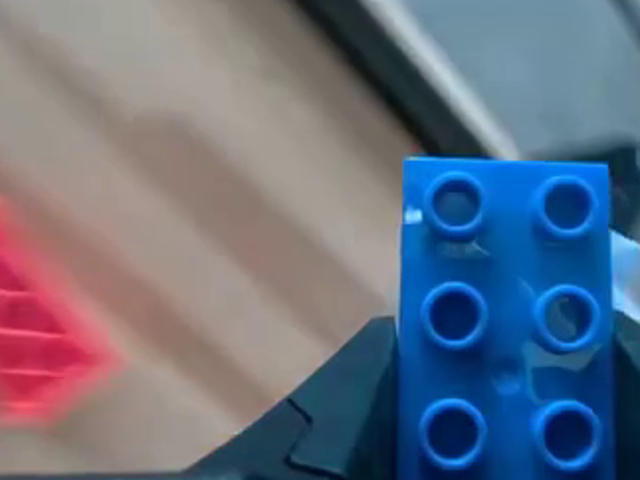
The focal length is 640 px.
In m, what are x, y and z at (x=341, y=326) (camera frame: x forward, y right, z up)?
(0.278, 0.010, -0.037)

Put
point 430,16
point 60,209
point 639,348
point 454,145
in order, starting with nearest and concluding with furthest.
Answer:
point 639,348, point 60,209, point 454,145, point 430,16

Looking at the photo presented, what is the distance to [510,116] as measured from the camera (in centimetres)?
140.4

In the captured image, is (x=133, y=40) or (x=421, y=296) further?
(x=133, y=40)

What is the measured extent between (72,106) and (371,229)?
126 mm

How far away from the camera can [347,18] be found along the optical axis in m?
0.283

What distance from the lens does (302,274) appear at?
10.75 inches

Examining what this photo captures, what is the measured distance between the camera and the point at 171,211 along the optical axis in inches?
10.02

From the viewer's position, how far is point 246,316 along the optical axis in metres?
0.262

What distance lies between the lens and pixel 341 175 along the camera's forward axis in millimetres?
285

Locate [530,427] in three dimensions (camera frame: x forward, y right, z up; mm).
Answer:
(82, 28, -25)

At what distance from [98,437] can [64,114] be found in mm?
113

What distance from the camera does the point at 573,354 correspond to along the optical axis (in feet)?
0.274

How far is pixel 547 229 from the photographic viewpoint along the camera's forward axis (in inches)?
3.32

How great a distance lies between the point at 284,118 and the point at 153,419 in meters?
0.128

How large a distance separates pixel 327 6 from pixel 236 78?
52 mm

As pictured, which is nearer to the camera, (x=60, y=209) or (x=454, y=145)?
(x=60, y=209)
